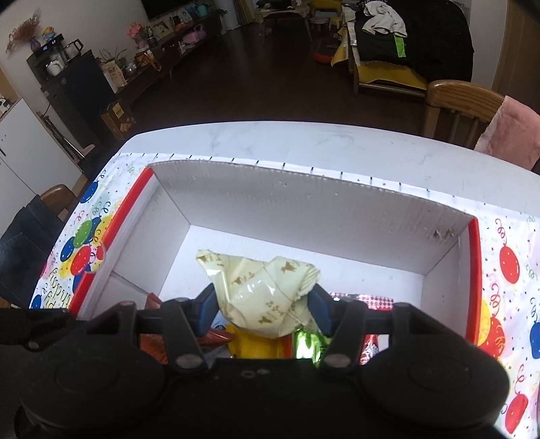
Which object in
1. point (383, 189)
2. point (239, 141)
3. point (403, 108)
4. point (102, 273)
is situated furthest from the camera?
point (403, 108)

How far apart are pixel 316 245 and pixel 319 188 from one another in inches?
3.15

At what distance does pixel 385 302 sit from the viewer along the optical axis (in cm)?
20.0

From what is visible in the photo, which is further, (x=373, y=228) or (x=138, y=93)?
(x=138, y=93)

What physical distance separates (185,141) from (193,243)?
0.691ft

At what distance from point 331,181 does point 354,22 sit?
1.67 metres

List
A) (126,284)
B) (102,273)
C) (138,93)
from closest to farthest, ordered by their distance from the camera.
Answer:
(102,273), (126,284), (138,93)

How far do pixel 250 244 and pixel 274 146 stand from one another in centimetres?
16.0

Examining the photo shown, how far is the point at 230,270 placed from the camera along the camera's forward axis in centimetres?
13.0

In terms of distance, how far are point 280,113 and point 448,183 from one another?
149.8 centimetres

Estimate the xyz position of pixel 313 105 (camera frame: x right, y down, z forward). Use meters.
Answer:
(0.332, -0.849, 1.551)

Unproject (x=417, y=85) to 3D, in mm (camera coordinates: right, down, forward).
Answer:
(1041, -983, 1272)

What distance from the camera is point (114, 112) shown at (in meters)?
1.73

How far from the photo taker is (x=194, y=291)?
10.13 inches

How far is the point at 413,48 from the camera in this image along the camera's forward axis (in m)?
1.01

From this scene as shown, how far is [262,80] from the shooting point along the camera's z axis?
1897 millimetres

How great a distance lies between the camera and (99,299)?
0.589ft

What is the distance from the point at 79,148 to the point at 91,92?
52.0cm

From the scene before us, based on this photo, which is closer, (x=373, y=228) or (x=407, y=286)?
(x=373, y=228)

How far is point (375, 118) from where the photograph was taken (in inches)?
54.43

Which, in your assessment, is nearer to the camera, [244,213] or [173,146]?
[244,213]

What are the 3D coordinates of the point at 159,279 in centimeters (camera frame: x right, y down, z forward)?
(-11.8, 5.5, 26.0)

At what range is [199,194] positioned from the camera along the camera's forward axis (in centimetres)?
23.7
